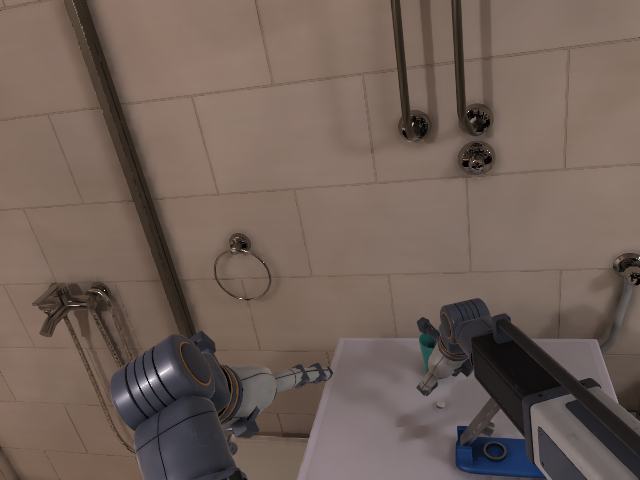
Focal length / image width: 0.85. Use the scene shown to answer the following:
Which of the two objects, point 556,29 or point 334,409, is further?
point 334,409

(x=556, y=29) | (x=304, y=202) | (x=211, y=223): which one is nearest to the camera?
(x=556, y=29)

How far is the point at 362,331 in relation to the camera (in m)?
1.490

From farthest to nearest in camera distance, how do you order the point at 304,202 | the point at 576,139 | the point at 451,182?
the point at 304,202
the point at 451,182
the point at 576,139

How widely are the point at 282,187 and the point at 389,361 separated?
486mm

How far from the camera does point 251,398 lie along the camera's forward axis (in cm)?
55.0

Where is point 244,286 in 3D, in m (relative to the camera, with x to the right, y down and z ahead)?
(-0.208, 0.128, 1.505)

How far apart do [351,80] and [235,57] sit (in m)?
0.262

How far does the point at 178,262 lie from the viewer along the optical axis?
1.516 m

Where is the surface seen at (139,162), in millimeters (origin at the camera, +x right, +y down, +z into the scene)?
(-457, -196, 1385)

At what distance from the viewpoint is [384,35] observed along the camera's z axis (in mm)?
1115

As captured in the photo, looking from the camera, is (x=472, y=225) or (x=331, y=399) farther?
(x=472, y=225)

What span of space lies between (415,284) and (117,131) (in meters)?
0.819

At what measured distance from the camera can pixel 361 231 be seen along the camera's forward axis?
1343 millimetres

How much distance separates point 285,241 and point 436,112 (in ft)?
1.629

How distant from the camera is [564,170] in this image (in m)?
1.166

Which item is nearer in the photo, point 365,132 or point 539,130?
point 539,130

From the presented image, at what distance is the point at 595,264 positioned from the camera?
4.106ft

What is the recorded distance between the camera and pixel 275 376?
1.976 ft

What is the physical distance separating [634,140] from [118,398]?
109.1 cm

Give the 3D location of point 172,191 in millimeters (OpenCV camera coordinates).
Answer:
(-379, -125, 1408)

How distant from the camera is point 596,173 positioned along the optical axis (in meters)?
1.154

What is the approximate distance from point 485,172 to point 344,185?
320 millimetres
